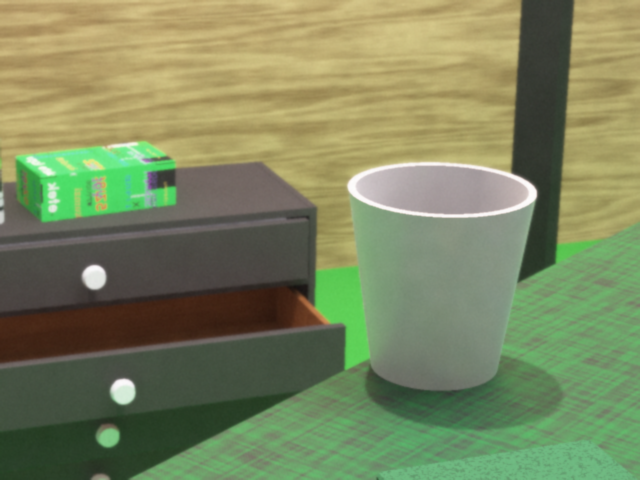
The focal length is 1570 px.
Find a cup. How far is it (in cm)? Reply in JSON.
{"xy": [438, 268], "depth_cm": 68.2}
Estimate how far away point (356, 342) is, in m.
2.773
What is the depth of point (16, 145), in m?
2.833
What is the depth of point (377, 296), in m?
0.704
